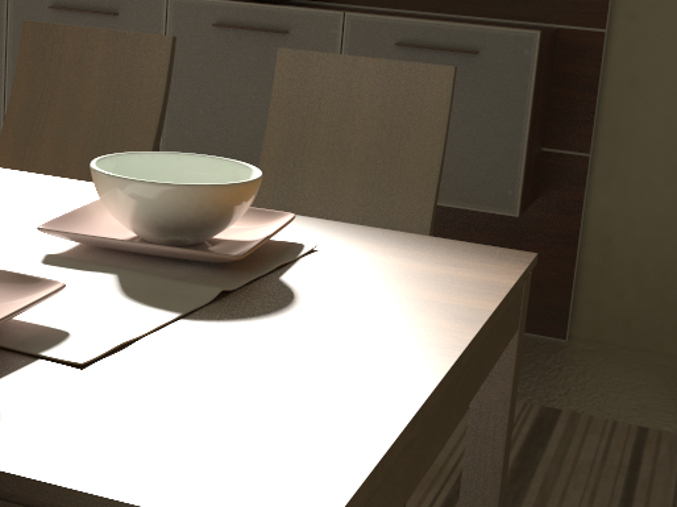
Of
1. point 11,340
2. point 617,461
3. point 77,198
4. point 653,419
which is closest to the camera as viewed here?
point 11,340

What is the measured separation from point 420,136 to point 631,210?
184cm

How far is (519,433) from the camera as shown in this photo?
3137mm

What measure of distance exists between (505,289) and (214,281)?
39cm

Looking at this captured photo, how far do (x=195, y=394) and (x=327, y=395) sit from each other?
13 cm

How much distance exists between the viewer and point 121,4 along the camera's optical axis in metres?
3.86

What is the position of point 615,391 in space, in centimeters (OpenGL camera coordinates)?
(83, -41, -354)

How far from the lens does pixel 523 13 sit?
3785 mm

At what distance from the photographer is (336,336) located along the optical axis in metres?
1.29

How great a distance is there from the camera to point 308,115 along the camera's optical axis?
225 centimetres

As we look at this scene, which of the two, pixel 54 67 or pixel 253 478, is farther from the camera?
pixel 54 67

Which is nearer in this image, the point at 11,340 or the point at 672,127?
the point at 11,340

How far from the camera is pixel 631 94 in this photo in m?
3.77

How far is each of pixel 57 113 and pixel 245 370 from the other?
1388mm

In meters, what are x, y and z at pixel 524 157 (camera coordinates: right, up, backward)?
(0.56, 0.29, -3.54)

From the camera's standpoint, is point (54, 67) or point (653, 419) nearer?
point (54, 67)

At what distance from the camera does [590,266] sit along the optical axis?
12.9 feet

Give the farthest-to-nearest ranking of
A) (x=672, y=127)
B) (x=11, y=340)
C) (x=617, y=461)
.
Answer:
1. (x=672, y=127)
2. (x=617, y=461)
3. (x=11, y=340)

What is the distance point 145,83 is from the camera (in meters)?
2.35

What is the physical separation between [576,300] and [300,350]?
2.86 meters

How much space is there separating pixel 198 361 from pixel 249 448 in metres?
0.21

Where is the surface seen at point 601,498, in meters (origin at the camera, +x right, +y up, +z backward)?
(0.62, -0.57, -2.80)

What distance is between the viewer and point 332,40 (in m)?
3.65
